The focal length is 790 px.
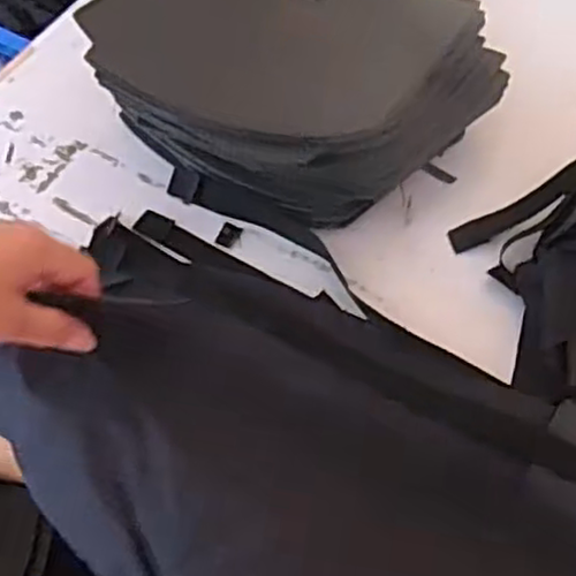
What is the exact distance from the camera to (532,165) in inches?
23.45

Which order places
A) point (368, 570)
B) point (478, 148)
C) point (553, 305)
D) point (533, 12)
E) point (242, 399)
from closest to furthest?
point (368, 570), point (242, 399), point (553, 305), point (478, 148), point (533, 12)

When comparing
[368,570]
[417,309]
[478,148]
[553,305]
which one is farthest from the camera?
[478,148]

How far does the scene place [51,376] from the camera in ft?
1.53

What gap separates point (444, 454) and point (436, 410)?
1.08 inches

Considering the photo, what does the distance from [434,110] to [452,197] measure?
67 millimetres

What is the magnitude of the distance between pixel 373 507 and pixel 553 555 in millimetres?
100

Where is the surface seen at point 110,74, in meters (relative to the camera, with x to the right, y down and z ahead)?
(-0.125, -0.151, 0.574)

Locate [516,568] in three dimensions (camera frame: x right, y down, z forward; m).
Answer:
(0.122, 0.150, 0.415)

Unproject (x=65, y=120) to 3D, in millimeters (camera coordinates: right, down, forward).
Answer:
(-179, -135, 656)

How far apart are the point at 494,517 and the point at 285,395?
0.444 ft

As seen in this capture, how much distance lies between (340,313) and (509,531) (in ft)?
0.61

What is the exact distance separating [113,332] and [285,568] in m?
0.17

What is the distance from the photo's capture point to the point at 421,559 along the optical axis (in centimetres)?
41.6

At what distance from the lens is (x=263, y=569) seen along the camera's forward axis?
40.2 centimetres

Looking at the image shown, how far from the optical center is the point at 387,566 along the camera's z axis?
412 mm

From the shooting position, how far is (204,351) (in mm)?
470

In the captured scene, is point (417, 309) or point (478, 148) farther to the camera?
point (478, 148)

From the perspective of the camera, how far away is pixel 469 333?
533 mm

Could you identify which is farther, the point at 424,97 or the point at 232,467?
the point at 424,97

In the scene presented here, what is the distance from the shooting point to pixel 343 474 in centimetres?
43.5

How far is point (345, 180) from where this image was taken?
1.845 ft

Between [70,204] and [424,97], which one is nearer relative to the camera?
[424,97]
